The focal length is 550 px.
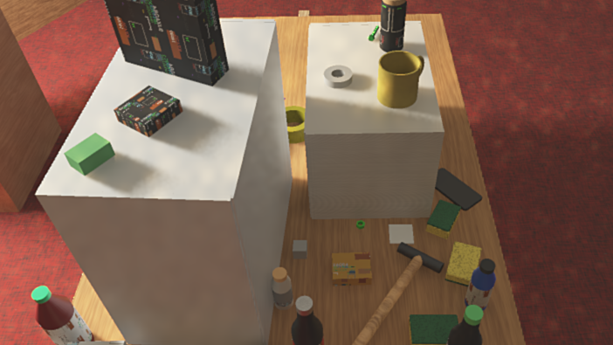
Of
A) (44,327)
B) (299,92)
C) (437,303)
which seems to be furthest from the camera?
(299,92)

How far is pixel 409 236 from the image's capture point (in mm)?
1333

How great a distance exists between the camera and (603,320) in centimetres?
188.9

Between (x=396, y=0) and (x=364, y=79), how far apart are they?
194 mm

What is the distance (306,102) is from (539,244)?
4.385 feet

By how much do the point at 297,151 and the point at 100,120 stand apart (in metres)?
0.694

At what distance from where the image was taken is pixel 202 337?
1131mm

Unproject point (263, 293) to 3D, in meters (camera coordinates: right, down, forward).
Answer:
(-0.085, 0.240, 1.088)

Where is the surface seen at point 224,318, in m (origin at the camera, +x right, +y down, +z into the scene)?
(-0.157, 0.281, 1.065)

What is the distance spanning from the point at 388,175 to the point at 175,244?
1.823 ft

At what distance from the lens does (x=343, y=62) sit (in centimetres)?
136.3

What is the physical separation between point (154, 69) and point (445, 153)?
843mm

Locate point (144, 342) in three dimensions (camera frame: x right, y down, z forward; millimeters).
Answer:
(-341, 359, 1170)

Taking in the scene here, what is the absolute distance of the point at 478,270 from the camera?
111.3cm

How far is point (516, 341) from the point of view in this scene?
44.54 inches

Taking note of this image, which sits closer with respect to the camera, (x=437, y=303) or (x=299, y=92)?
(x=437, y=303)

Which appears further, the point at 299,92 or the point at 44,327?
the point at 299,92

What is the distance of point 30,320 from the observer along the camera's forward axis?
2.026 m

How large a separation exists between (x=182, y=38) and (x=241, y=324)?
547 millimetres

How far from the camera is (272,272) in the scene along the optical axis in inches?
46.81

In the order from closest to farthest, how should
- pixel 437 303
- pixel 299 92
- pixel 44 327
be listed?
pixel 44 327 < pixel 437 303 < pixel 299 92

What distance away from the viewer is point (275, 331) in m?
1.180
